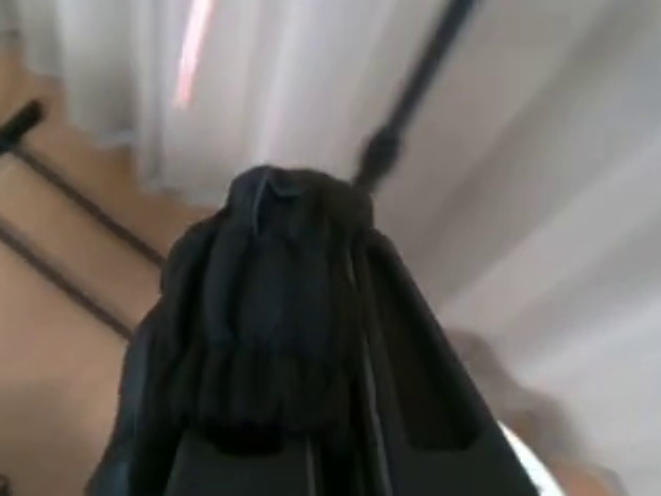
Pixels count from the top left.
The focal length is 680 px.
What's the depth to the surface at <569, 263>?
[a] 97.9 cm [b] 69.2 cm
a
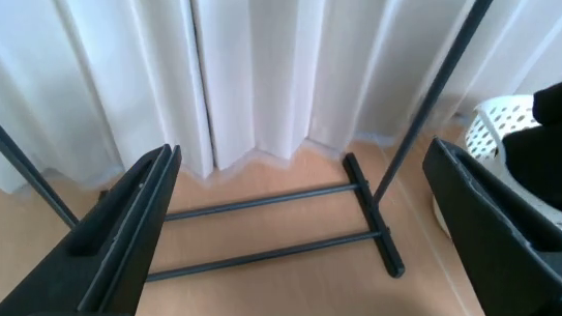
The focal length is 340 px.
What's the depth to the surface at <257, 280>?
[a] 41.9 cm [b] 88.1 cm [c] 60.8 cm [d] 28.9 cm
b
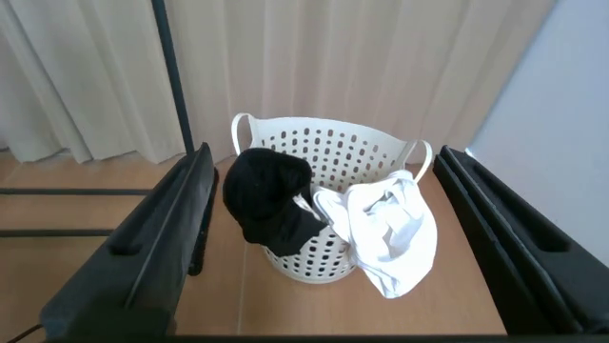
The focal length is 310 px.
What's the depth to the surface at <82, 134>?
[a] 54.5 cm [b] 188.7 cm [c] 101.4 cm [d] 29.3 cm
c
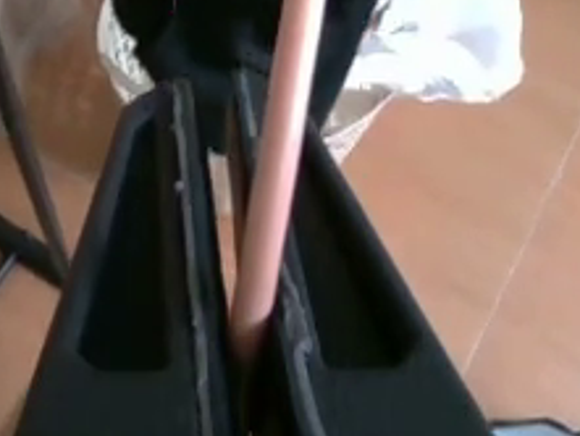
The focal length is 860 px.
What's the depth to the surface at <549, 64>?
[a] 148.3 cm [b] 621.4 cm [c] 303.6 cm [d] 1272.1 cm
a
